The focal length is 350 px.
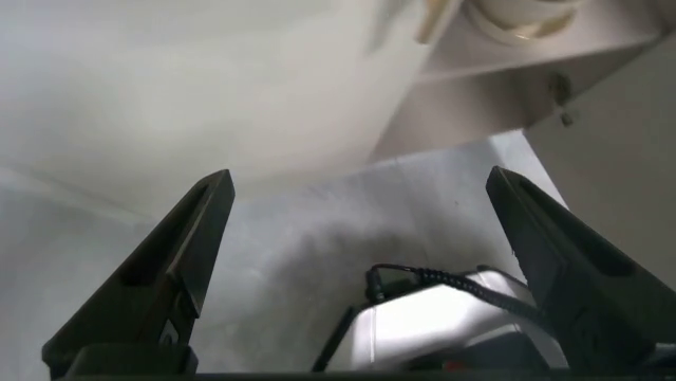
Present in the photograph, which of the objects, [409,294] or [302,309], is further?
[302,309]

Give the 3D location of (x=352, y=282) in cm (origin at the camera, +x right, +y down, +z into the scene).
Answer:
(3.1, 18.4, 74.4)

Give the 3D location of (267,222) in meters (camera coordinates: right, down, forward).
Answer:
(-0.149, 0.057, 0.739)

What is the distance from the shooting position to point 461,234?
806mm

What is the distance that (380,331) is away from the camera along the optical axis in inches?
19.76

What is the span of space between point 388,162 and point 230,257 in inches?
16.03

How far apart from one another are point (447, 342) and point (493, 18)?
45.5cm

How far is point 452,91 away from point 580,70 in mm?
231

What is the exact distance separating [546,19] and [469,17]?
3.88 inches

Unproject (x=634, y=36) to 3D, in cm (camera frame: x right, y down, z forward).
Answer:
(40.7, -21.9, 47.3)

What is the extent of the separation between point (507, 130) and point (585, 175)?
175mm

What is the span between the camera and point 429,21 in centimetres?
29.4

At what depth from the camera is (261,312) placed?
2.305 ft

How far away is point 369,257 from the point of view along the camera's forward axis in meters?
0.761

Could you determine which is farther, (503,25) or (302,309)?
(302,309)

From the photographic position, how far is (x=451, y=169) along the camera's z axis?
0.836 meters

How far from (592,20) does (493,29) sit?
156 mm

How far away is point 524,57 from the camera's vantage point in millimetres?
441

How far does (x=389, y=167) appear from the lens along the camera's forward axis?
80.9 cm

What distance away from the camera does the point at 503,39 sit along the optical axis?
1.449ft
